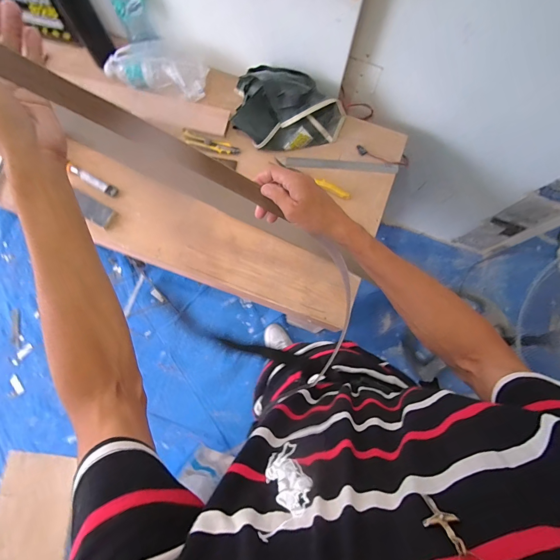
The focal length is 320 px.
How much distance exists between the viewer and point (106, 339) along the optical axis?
33.2cm

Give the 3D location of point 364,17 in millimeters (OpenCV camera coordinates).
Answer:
(196, -607, 751)

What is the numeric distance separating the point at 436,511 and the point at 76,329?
32.7 cm

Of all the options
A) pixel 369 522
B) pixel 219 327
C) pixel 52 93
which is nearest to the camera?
pixel 369 522

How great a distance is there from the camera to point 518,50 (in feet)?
2.778

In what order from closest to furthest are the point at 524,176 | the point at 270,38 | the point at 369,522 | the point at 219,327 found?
the point at 369,522, the point at 270,38, the point at 524,176, the point at 219,327

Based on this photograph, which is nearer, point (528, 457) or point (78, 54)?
point (528, 457)

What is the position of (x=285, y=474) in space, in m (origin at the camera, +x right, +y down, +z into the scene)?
(0.004, 0.150, 0.251)

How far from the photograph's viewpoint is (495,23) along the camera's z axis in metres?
0.849

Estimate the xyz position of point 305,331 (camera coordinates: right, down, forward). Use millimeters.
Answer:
(112, 227, 1419)

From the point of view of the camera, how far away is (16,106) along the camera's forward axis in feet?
1.018

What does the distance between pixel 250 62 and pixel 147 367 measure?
46.35 inches

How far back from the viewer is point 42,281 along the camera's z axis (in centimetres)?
31.4

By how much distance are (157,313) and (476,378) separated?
1300mm

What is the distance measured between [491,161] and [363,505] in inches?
47.58

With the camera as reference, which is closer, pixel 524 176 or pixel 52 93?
pixel 52 93

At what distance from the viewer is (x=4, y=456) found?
1315 millimetres

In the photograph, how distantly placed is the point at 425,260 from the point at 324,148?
0.834 meters

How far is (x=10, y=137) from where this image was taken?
0.983 feet

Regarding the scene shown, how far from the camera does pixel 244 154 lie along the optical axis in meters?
0.919

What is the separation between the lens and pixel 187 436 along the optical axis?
4.326ft

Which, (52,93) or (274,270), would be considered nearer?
(52,93)

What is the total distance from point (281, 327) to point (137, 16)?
1119mm
